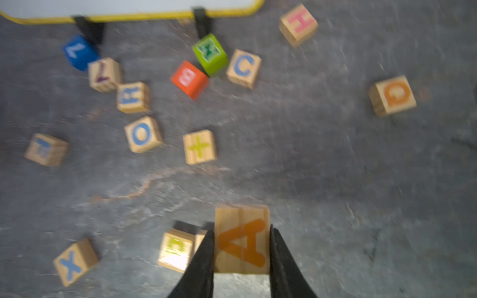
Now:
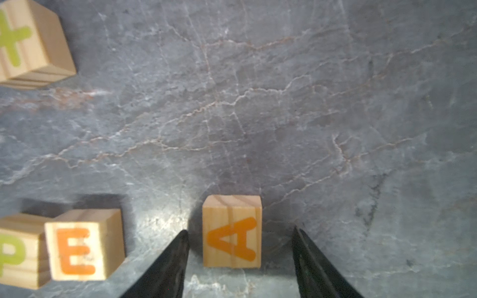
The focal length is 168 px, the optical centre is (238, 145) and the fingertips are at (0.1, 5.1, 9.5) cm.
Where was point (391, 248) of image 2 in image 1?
[388, 278]
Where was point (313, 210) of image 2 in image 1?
[338, 246]
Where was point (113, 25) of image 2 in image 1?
[237, 139]
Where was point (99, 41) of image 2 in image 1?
[229, 145]
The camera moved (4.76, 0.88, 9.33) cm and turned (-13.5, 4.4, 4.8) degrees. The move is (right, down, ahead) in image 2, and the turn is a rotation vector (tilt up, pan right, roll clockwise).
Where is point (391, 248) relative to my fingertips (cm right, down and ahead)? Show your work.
In image 1: (388, 278)
Lens distortion: small, but non-square pixels can throw off triangulation
Depth by eye ≈ 9.6 cm
Right of the camera ≈ 8.8 cm
Down from the camera ≈ 5.5 cm
Offset = (right, down, depth) - fingertips = (8.8, 5.5, 9.6) - (0.1, 5.1, 9.5) = (8.7, 0.4, 0.1) cm
Between the fingers? no
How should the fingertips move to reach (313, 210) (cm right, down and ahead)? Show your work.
In image 1: (338, 246)
Lens distortion: small, but non-square pixels can throw off triangulation
Depth by eye ≈ 9.5 cm
Right of the camera ≈ 4.2 cm
Down from the camera ≈ 3.4 cm
Offset = (right, down, depth) - fingertips = (4.2, 3.4, 9.5) - (0.1, 5.1, 9.5) = (4.1, -1.7, 0.0) cm
Between the fingers? maybe
